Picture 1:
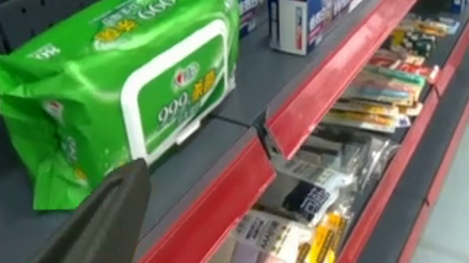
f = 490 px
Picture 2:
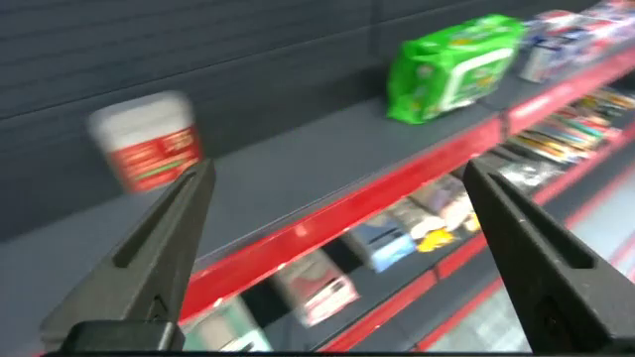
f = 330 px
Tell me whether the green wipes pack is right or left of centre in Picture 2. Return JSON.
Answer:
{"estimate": "right"}
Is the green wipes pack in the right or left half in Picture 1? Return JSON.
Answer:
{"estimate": "left"}
